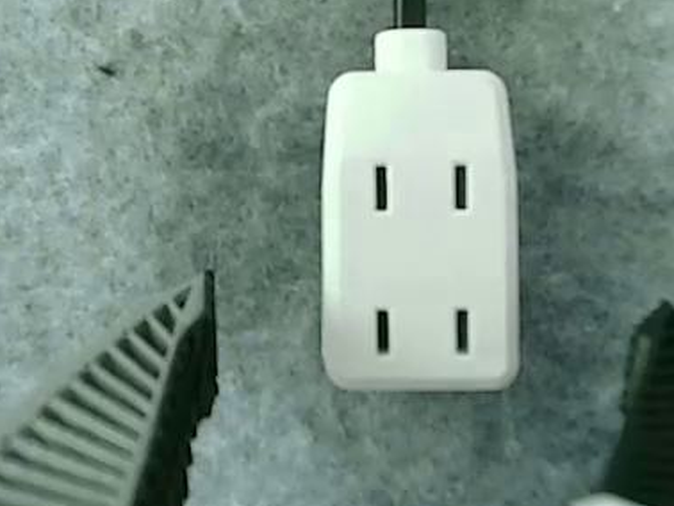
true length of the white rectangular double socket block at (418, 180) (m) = 0.05
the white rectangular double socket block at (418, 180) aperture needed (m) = 0.03
